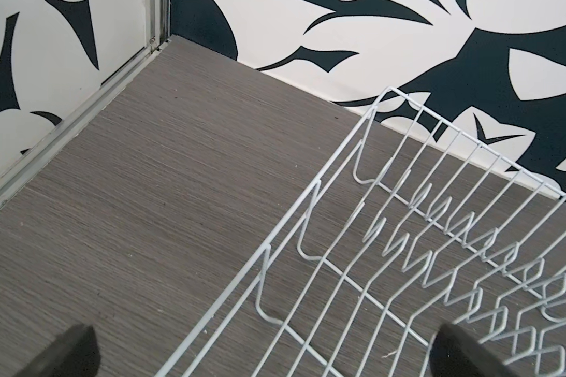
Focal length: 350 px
### How much more forward travel do the fingers need to be level with the dish rack at (455, 238)? Use a full sentence.
The fingertips would draw level with the dish rack at (455, 238) after a forward move of 29.5 centimeters.

### right of the claw: the dish rack at (455, 238)?
yes

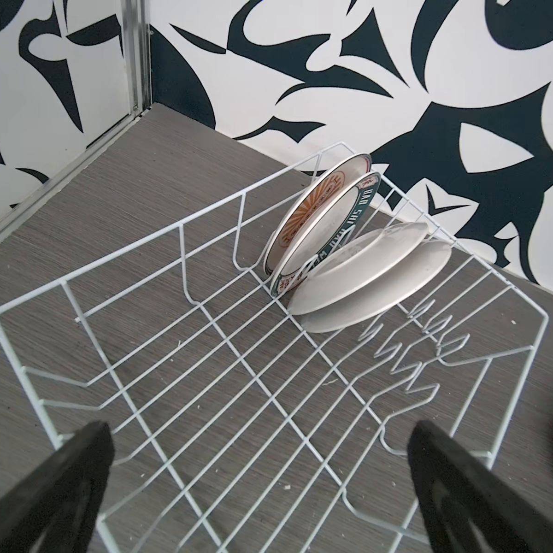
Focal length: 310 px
### How much more forward travel do the fingers need to be level with the dish rack at (261, 417)? Use a full sentence.
The fingertips would draw level with the dish rack at (261, 417) after a forward move of 16.7 centimeters.

### right of the claw: the white-backed plate at (372, 254)?
yes

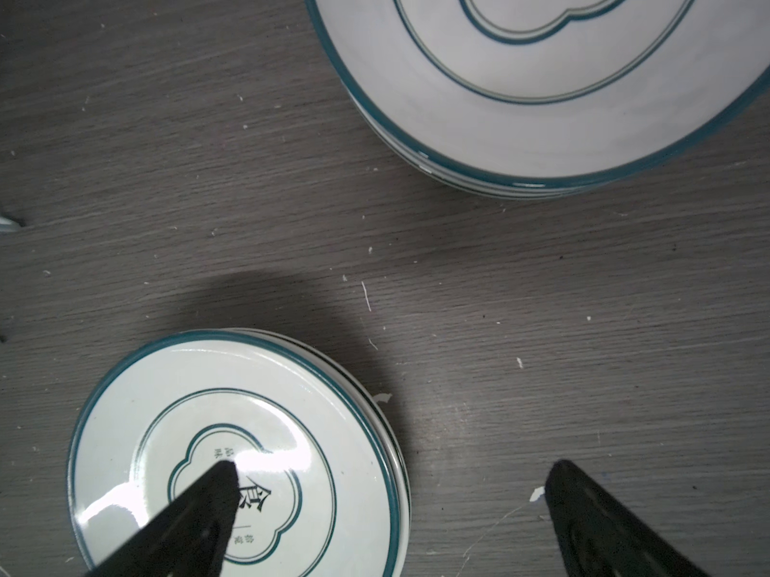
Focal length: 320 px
### How much more forward travel do the fingers need to be level with the white plate at (211, 395)? Use a full sentence.
The fingertips would draw level with the white plate at (211, 395) after a forward move of 5.8 centimeters.

### right of the claw: the white plate at (211, 395)?
no

